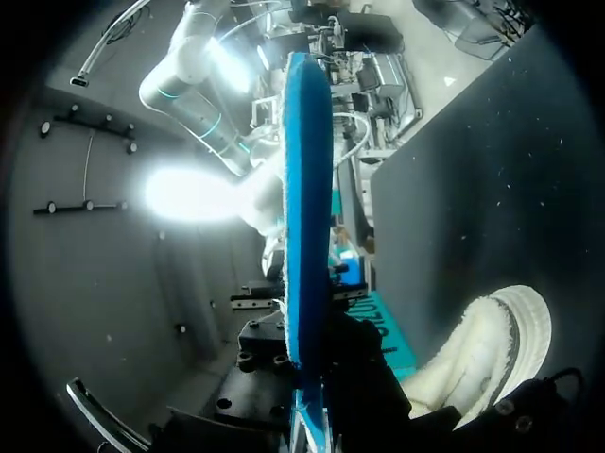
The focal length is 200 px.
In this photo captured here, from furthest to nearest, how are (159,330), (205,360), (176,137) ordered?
(205,360) → (176,137) → (159,330)

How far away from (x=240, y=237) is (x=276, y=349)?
194.99 inches

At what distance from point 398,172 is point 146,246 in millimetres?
2899

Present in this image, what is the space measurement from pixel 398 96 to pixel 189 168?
124.57 inches

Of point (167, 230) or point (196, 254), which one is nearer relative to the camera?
point (167, 230)

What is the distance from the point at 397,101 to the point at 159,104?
192.9cm

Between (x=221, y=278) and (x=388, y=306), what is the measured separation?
155.53 inches

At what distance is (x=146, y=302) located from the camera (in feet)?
6.217

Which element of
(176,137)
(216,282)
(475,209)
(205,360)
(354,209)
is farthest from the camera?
(216,282)

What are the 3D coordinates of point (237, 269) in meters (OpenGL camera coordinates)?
(-1.687, -0.874, -4.511)

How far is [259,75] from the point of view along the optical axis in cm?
475.0

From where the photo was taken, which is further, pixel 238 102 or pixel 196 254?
pixel 238 102

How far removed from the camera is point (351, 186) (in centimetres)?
122.7

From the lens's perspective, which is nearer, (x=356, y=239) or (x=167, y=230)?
(x=356, y=239)

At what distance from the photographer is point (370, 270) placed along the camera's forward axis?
1280 mm

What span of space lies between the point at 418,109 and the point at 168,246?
3.437 m

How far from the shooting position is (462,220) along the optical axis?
16.5 centimetres

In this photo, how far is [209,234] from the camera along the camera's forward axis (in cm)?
351.0

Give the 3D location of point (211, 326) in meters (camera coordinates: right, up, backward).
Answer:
(-1.673, -1.606, -2.879)

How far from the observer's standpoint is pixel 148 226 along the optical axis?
2074 millimetres

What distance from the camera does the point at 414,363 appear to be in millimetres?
266

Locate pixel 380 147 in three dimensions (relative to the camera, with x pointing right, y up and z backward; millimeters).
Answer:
(1045, 1239, -2588)

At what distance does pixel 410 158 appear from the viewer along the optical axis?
0.281 meters
